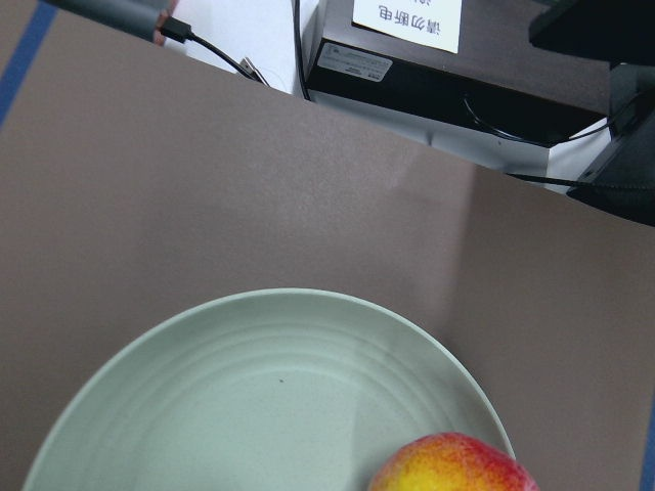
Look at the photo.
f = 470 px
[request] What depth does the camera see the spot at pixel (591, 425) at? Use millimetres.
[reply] 282 millimetres.
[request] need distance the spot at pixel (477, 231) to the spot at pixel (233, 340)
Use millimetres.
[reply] 158 millimetres.
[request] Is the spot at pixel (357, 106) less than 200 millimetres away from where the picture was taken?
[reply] No.
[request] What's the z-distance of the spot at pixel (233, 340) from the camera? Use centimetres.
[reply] 23.5 centimetres.
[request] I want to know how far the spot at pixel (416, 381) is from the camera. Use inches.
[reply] 9.9 inches.
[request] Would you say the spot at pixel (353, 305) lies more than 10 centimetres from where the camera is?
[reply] Yes.
